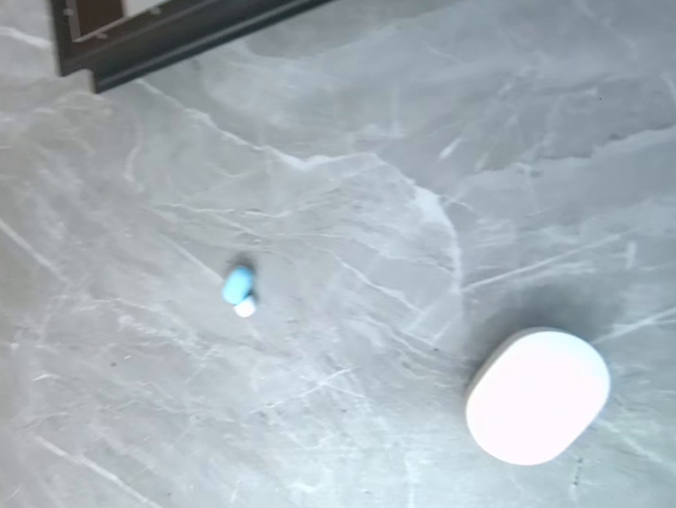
Point to the shut white case. Answer 'null' if you can't see it. Answer: (538, 393)
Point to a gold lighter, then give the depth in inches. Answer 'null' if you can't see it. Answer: null
Can the camera see the loose blue earbud right now? Answer: Yes.
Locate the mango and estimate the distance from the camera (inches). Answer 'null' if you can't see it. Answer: null
How far would I have to move to get from the spot at pixel (662, 9) to the spot at pixel (71, 183) in a straight line? Reply in plain English. Answer: Best guess: 12.3 inches.
